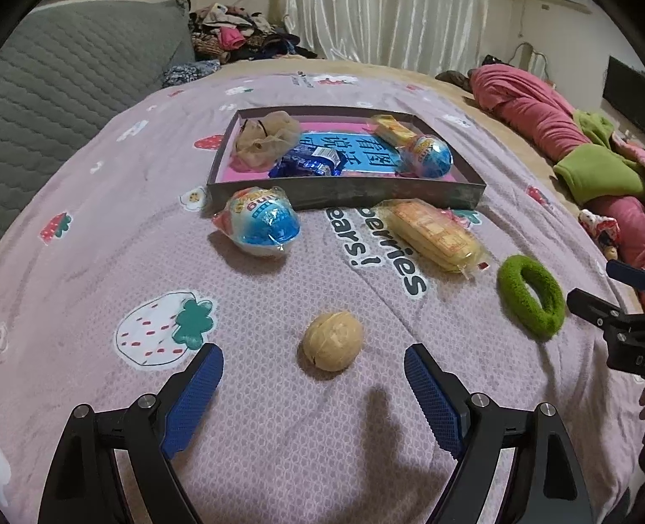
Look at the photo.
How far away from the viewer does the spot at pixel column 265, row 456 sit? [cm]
around 10 centimetres
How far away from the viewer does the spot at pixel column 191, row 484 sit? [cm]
around 9 centimetres
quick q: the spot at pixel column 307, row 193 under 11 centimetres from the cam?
no
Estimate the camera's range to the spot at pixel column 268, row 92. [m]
around 0.50 metres
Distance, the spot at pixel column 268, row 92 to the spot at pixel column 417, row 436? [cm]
around 64 centimetres
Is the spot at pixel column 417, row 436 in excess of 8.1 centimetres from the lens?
yes
